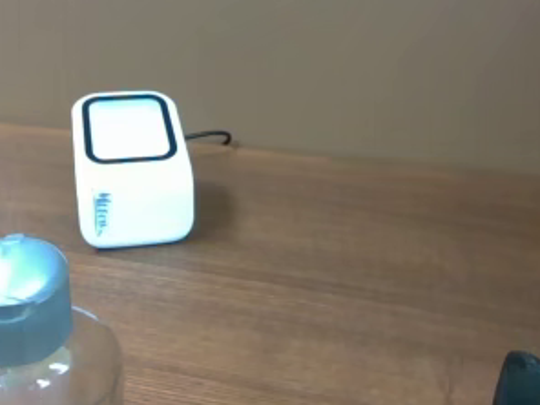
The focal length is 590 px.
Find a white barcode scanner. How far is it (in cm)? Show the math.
Location: (132, 163)
Endpoints: (75, 172), (190, 165)
Apparent span = √((190 − 75)² + (172 − 165)²) = 115 px
Real span ≈ 8.9 cm
Depth = focal length × real span / apparent span = 590 × 8.9 / 115 = 45.7 cm
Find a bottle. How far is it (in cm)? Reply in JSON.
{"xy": [30, 398], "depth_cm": 16.9}
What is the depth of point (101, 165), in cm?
45.9
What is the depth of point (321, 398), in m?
0.335
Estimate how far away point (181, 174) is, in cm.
46.7
